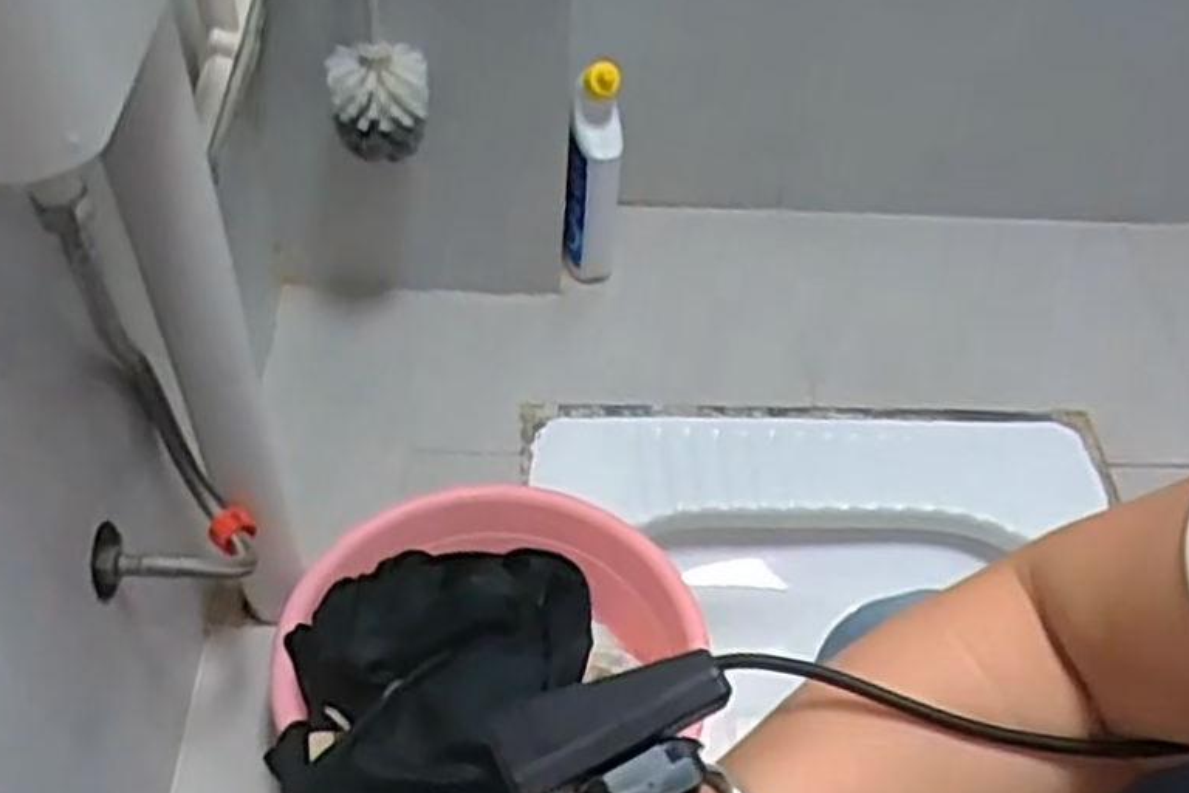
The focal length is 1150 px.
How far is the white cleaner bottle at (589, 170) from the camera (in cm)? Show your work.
Edge pixels: (602, 57), (584, 284)
Physical size ~ 22.6 cm
Apparent size = sqrt((602 - 584)**2 + (284 - 57)**2) = 228 px
Depth = focal length * physical size / apparent size = 1150 * 22.6 / 228 = 114.0 cm
